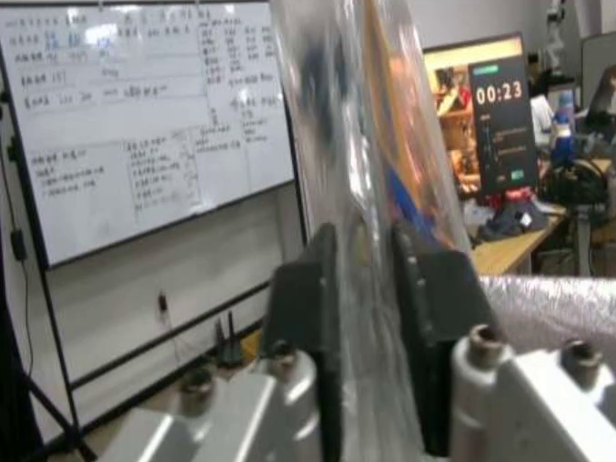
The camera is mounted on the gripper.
<question>closer one? point (511, 77) / point (153, 160)
Reply in plain English.</question>
<answer>Point (511, 77).</answer>
<question>If you stretched a string from point (55, 98) straight to point (510, 241), how long would it be? Reply in plain English.</question>
<answer>Roughly 5.9 feet.</answer>
<question>I need to know: is point (86, 346) over 10 feet from the camera? Return a boolean.</question>
<answer>false</answer>
<question>How far back from point (510, 241) is point (109, 354) along the optical axis? Reply in plain English.</question>
<answer>It's 3.4 feet farther away.</answer>
<question>Ranking point (55, 98) and point (253, 137) by distance from the camera, which comes out farther? Reply in plain English.</question>
<answer>It's point (253, 137).</answer>
